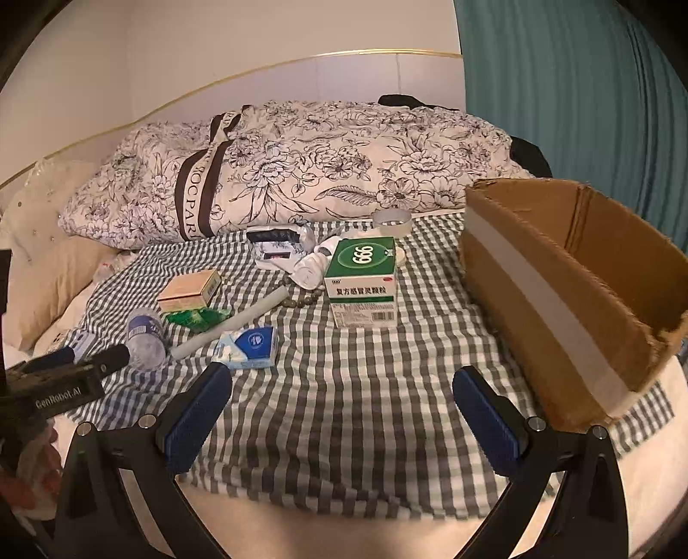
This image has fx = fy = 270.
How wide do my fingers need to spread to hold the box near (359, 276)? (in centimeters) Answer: 7.5cm
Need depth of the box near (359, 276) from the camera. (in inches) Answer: 10.8in
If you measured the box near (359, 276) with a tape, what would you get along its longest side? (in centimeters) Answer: 10.9cm
